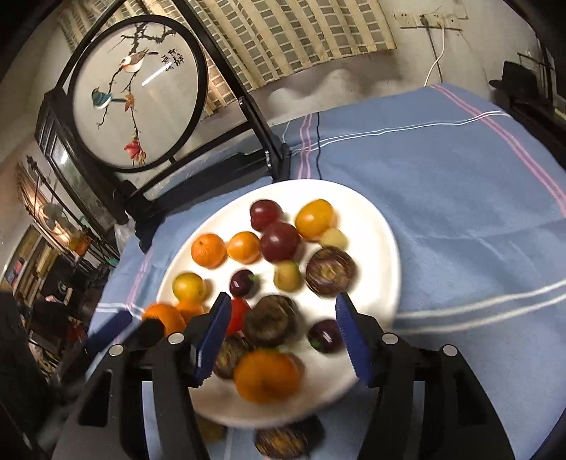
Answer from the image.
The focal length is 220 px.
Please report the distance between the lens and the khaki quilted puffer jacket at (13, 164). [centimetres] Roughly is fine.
Khaki quilted puffer jacket not found

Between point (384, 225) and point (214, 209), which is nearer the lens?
Point (384, 225)

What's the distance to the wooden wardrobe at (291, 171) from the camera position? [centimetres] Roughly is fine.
Not visible

